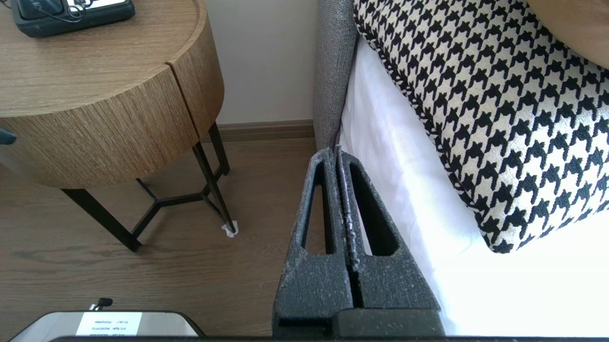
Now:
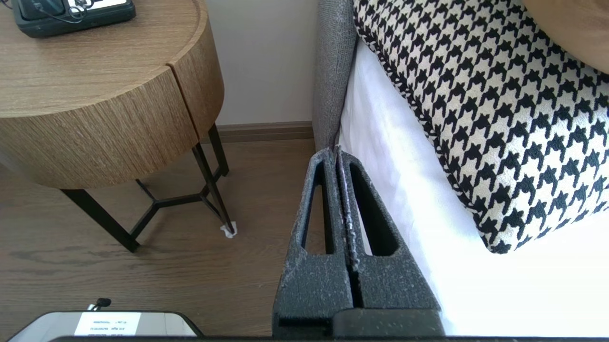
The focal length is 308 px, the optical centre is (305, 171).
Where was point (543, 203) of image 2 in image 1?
[546, 202]
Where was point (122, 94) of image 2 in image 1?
[122, 93]
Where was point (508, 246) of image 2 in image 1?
[510, 245]
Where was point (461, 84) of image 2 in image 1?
[463, 82]
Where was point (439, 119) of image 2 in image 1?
[440, 118]
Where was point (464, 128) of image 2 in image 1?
[466, 126]
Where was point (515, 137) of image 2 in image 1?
[517, 135]
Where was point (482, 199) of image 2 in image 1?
[484, 198]
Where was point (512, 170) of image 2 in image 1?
[514, 168]
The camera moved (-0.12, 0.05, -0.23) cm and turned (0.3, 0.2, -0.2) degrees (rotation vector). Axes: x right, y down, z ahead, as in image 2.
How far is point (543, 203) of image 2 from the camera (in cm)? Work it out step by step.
Match in image 1: (546, 202)
Lens distortion: small
Corrected for the turn = (546, 202) rotated by (-0.3, -0.2, 0.2) degrees = (544, 204)
Shift in x = 544 - 543 = 1 px, too small to triangulate
Estimated depth ≈ 24.0 cm
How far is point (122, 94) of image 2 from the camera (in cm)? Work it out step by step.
Match in image 1: (122, 93)
Lens distortion: small
Corrected for the turn = (122, 93) rotated by (-0.3, -0.2, 0.2) degrees = (121, 94)
Shift in x = 121 - 122 = -1 px, too small to triangulate
Estimated depth ≈ 40.1 cm
